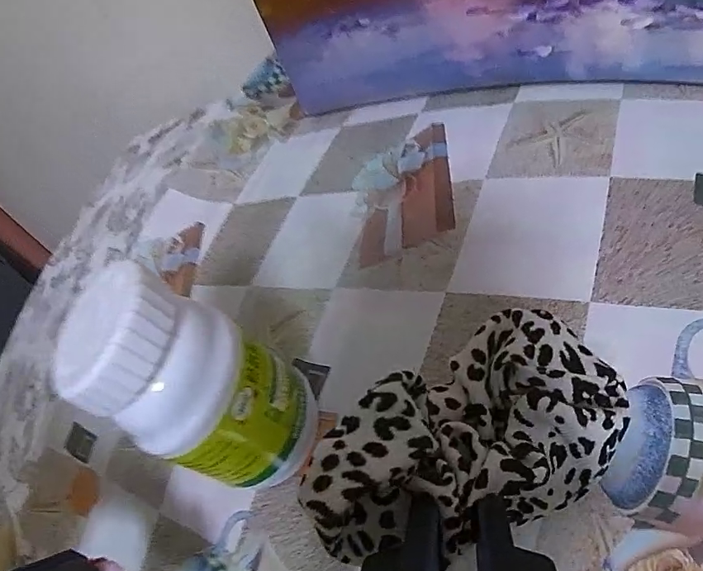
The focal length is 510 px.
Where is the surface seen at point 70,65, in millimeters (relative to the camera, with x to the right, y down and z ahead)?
(-402, -318, 585)

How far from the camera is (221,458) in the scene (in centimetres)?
17.4

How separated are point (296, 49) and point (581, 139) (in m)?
0.214

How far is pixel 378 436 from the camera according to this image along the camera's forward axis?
0.407ft

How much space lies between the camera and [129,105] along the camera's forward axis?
23.85 inches

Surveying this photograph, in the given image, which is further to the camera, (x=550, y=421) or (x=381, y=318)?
(x=381, y=318)

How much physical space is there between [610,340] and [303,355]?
13.8cm

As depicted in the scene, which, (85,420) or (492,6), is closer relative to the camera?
(492,6)

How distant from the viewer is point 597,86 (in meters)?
0.249

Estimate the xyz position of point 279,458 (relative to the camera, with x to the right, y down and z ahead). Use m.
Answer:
(-0.030, 0.066, 0.190)

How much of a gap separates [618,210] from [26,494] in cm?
44.4

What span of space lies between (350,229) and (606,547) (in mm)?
201

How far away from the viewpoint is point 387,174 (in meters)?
0.287

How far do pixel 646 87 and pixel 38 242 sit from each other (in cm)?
161.9

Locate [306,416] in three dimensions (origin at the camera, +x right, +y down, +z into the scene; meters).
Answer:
(-0.019, 0.052, 0.202)

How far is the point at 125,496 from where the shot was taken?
25.4 cm

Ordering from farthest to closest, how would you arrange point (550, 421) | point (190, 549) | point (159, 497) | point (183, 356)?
point (159, 497), point (190, 549), point (183, 356), point (550, 421)

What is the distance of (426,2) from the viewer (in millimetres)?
271

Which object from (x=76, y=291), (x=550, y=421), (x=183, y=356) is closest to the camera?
(x=550, y=421)

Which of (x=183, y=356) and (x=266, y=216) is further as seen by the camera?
(x=266, y=216)

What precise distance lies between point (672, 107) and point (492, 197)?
0.110 m

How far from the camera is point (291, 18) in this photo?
0.324m

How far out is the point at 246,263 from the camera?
308 mm
